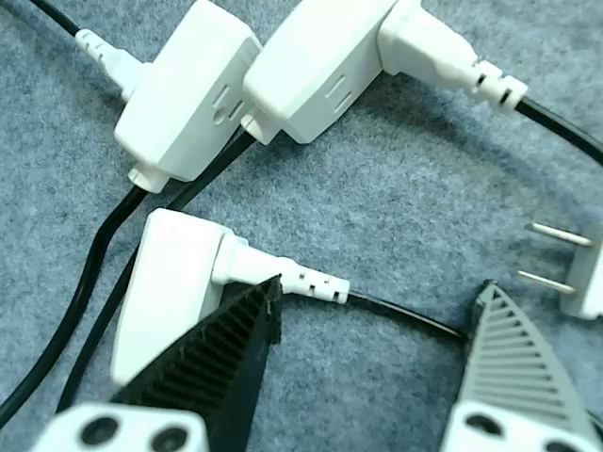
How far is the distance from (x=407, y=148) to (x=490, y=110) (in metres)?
0.03

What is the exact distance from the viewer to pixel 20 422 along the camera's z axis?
0.605 ft

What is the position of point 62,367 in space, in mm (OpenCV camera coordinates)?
(-101, 59, 180)

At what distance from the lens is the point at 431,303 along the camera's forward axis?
147 millimetres

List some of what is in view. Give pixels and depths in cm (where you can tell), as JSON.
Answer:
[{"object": "thin cord", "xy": [405, 315]}, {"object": "loose two-prong plug", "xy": [589, 279], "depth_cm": 12.3}]

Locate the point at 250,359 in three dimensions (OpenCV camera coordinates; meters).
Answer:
(-0.012, 0.032, 0.103)

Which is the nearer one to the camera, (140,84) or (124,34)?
(140,84)

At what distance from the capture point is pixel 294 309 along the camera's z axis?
0.16 metres

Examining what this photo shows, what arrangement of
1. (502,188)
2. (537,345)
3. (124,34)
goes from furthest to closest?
(124,34) → (502,188) → (537,345)

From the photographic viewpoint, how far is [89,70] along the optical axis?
0.18 meters

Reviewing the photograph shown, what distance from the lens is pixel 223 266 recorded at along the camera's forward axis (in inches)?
5.43

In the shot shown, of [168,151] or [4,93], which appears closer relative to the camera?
[168,151]

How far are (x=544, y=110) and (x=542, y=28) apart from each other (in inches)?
1.35

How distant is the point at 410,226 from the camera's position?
0.488 ft

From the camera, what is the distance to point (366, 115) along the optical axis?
0.15 m

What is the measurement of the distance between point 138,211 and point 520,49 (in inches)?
5.89

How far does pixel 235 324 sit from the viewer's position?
10.8 cm

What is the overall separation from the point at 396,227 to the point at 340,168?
2.9 centimetres
